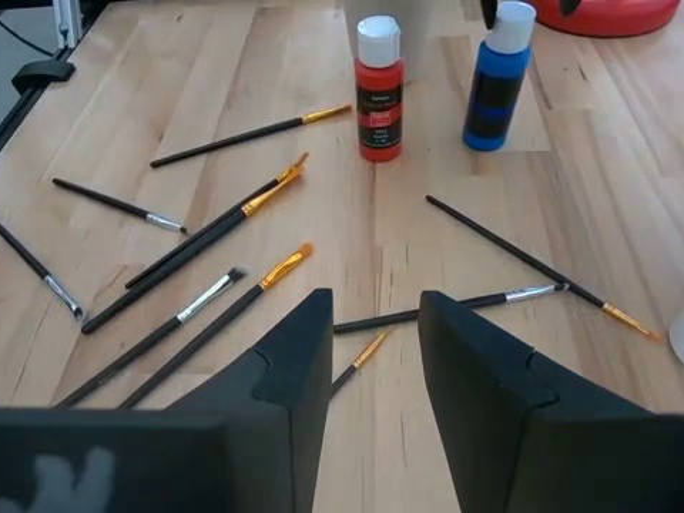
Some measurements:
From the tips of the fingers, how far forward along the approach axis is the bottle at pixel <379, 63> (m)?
0.226

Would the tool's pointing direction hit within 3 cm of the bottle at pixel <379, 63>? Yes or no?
No

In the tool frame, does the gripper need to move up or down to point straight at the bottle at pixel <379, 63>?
up

